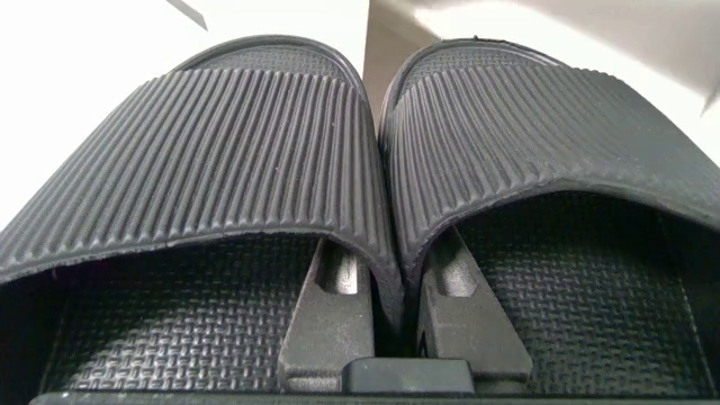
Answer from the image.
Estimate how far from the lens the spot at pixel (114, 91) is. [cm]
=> About 102.3 centimeters
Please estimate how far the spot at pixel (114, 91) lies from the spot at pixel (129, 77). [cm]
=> About 6.4 centimeters
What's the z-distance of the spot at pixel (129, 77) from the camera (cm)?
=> About 105.1 centimeters
